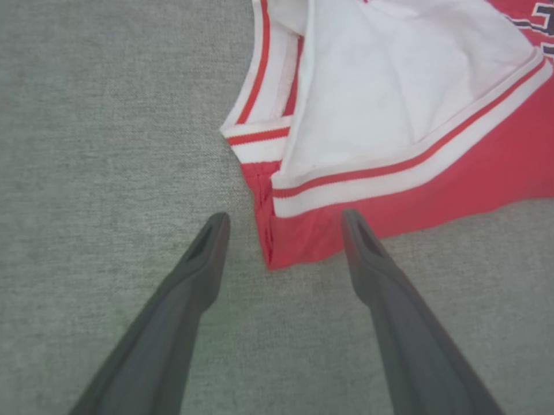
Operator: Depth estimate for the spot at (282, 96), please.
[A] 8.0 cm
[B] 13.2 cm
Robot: B
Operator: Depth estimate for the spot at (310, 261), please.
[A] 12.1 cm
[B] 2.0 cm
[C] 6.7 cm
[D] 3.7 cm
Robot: A
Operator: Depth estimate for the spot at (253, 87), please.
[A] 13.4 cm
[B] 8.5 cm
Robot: A
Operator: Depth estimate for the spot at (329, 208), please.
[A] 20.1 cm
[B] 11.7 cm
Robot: B
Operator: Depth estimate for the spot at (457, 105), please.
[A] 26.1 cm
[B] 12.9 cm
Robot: B
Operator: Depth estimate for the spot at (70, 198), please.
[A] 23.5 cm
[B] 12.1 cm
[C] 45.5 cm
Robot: B
